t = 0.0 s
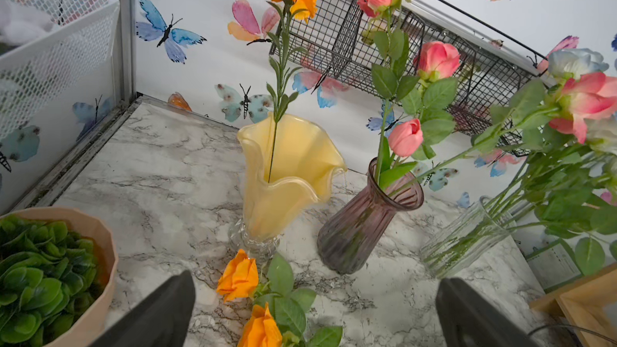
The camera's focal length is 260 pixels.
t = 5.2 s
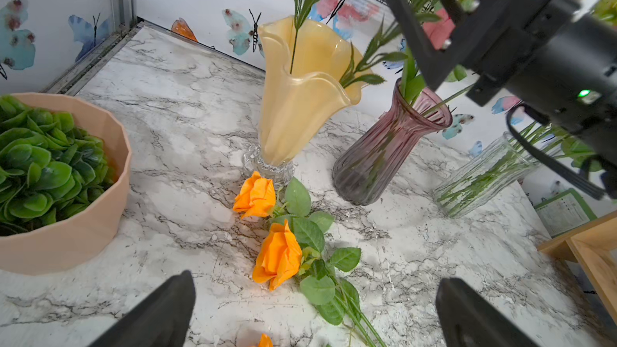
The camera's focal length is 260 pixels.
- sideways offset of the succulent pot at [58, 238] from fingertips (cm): left 20.9
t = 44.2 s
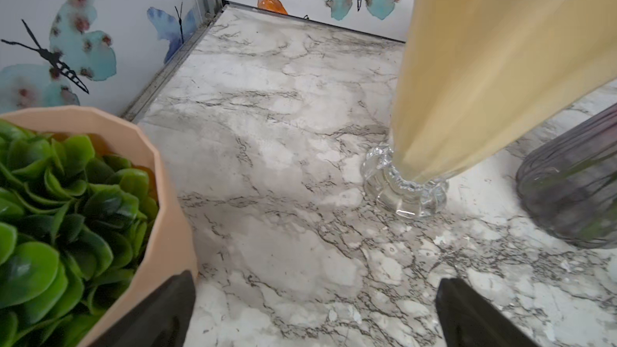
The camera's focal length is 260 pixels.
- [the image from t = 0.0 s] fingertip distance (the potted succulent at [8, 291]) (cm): 30.2
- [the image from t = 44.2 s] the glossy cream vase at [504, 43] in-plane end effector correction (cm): right 7.6, up 7.3
